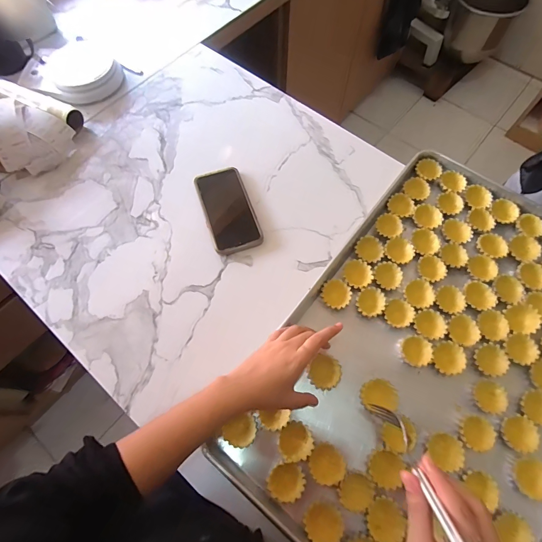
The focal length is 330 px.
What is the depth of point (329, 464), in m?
0.402
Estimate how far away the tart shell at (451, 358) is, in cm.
46.1
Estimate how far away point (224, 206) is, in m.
0.551
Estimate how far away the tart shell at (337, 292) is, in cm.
49.9
